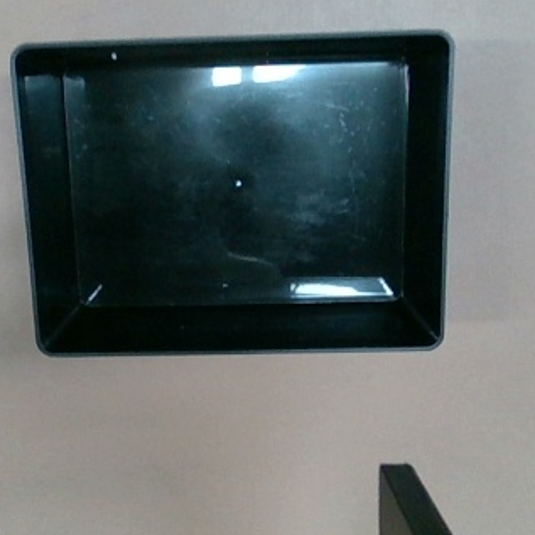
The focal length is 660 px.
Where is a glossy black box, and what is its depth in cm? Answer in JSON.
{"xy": [235, 194], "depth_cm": 59.3}
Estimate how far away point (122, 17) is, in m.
0.563
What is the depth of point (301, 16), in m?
0.558
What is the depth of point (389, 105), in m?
0.570
